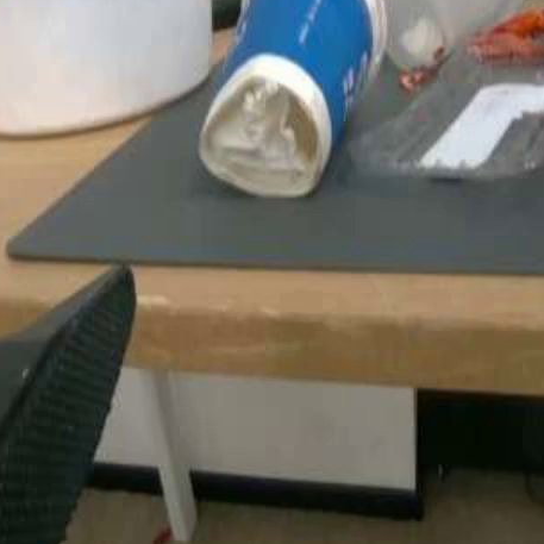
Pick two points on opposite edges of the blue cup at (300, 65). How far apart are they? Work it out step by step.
True size ≈ 7.3 cm
Opposite edges: (235, 43), (363, 87)
Apparent size = √((363 - 235)² + (87 - 43)²) = 135 px
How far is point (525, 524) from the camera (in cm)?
108.2
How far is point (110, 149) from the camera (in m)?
0.38
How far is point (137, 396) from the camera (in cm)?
118.9
